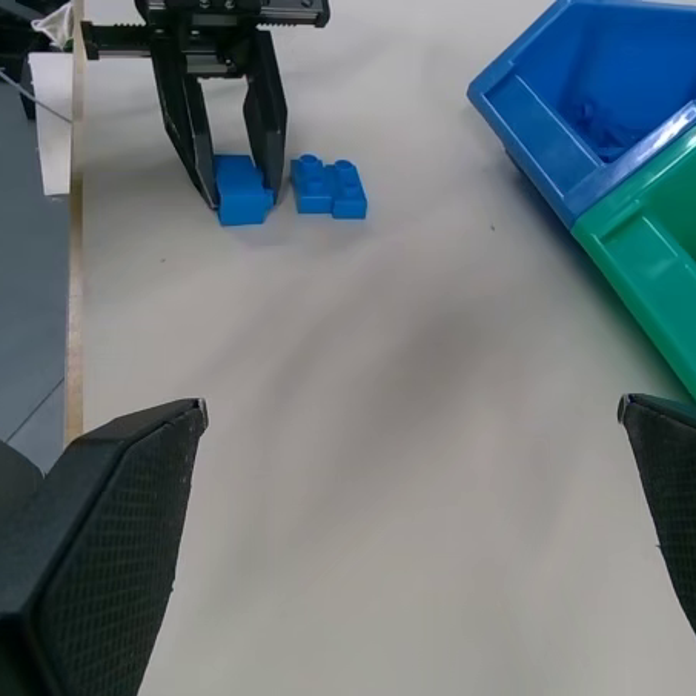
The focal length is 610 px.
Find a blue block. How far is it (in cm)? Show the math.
Location: (245, 198)
Edge pixels: (218, 190), (271, 190)
Span in the image = 271 - 218 = 53 px
Physical span ≈ 2.2 cm
Distance from the camera = focal length · physical span / span in the image = 610 · 2.2 / 53 = 25.3 cm
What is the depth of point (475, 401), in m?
0.221
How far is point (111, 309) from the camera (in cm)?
22.0
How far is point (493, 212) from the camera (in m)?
0.302
